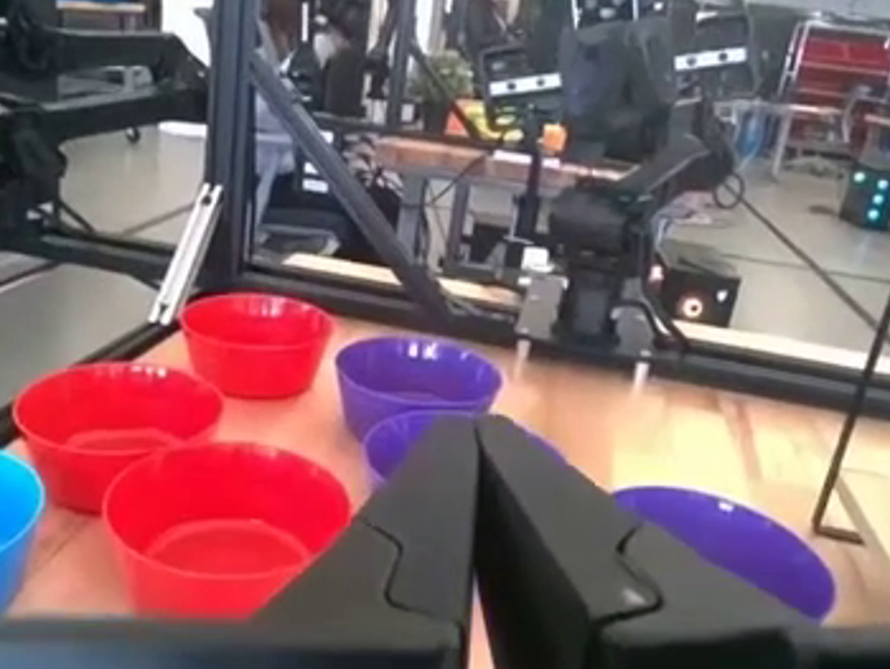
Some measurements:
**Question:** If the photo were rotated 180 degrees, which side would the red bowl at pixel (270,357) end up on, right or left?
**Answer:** right

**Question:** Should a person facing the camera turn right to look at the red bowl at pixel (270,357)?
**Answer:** yes

